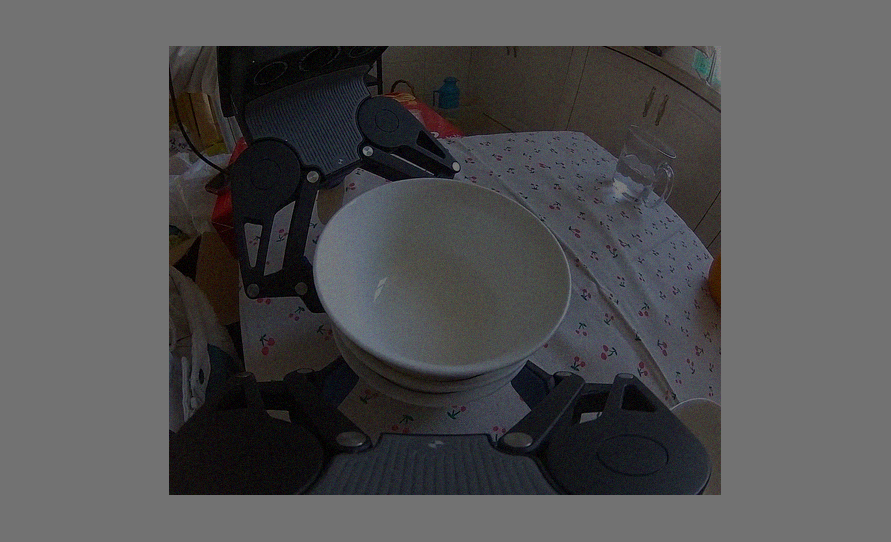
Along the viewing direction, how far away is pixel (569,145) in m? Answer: ~0.422 metres
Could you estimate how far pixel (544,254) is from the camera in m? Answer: ~0.125 metres
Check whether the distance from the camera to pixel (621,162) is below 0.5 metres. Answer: yes
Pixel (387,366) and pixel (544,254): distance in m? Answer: ~0.084 metres
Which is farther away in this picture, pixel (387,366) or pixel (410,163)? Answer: pixel (410,163)
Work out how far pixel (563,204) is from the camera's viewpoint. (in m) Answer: ~0.307 metres
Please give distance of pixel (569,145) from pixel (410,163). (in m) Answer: ~0.364 metres
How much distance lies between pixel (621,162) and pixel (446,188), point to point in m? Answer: ~0.333 metres
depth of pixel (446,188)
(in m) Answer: ~0.143 metres
